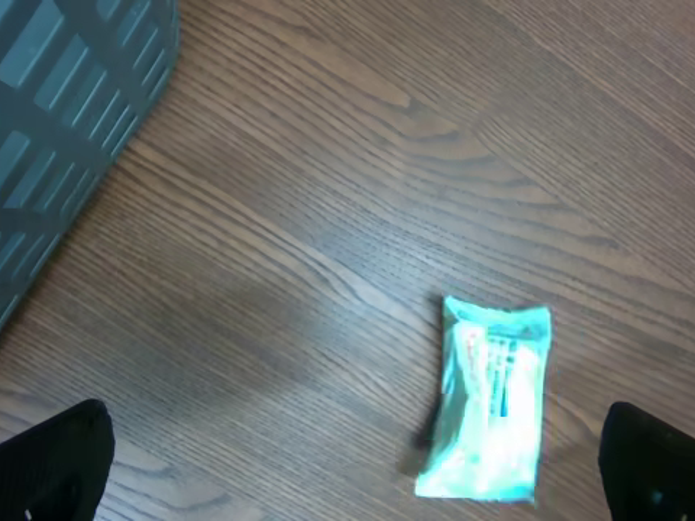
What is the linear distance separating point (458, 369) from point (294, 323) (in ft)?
0.362

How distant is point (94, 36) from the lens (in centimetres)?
15.7

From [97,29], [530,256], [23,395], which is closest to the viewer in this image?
[97,29]

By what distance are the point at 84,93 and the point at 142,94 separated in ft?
0.205

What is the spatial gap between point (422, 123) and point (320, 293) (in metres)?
0.133

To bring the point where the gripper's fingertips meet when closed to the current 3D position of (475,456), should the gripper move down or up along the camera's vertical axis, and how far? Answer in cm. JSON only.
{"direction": "down", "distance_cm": 9.0}

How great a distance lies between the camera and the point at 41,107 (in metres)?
0.151

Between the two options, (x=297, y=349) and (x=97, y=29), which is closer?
(x=97, y=29)

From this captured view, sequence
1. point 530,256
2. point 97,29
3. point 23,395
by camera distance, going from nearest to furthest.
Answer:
point 97,29, point 23,395, point 530,256

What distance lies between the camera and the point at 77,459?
85mm

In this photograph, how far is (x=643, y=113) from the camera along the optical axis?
34.7cm

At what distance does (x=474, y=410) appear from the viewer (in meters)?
0.297

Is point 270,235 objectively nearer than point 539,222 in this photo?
Yes

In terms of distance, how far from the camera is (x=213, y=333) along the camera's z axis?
11.61 inches

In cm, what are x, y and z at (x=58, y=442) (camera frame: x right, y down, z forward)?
(-4.9, 3.1, 7.9)

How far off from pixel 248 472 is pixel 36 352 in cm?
14.7

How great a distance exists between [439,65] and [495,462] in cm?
26.6

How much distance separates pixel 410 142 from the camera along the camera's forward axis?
1.040 feet

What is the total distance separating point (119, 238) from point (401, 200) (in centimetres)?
18.0

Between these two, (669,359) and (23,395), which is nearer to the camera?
(23,395)

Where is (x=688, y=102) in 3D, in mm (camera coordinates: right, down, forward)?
(260, -121, 354)

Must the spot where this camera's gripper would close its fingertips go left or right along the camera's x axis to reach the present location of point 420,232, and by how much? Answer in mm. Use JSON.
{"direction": "right", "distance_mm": 49}

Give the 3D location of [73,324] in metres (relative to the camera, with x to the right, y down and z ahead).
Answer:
(-0.165, 0.039, 0.282)

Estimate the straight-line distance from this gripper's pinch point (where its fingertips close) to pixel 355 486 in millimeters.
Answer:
243

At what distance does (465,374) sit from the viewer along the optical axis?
0.301m

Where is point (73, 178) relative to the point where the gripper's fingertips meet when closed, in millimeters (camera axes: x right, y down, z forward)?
(-122, -70, 113)

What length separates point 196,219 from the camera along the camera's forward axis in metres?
0.294
